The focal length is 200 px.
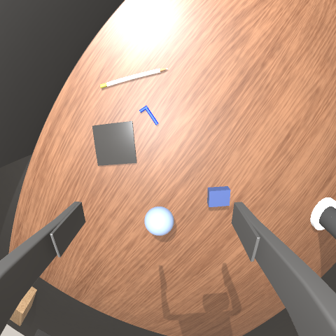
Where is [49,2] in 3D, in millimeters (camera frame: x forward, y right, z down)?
(394, -391, -545)

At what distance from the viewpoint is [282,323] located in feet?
5.161

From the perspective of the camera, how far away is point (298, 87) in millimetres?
311

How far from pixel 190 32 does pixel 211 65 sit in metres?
0.073

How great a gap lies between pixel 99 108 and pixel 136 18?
7.26 inches

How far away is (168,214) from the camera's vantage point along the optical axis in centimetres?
35.0

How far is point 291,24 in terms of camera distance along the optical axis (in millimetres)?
270

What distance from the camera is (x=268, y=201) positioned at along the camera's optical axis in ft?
1.256

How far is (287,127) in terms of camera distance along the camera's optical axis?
0.336 m

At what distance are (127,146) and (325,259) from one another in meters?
0.697

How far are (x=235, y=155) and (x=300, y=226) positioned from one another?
278mm

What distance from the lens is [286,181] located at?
1.210 feet

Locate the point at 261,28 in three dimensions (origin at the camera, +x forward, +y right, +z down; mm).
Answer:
(279, 179, -270)

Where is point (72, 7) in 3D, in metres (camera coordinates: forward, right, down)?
(0.510, -0.366, -0.614)

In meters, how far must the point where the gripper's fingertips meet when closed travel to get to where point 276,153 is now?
0.328

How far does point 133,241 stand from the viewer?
16.32 inches

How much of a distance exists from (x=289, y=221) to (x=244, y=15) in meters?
0.464

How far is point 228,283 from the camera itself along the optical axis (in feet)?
1.503

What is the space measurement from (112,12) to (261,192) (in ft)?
3.444
